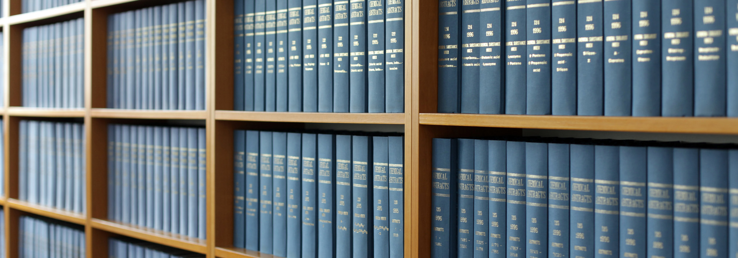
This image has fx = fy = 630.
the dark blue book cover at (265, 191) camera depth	1.53 metres.
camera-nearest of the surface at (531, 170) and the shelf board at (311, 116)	The surface at (531, 170).
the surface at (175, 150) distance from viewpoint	1.68 metres.
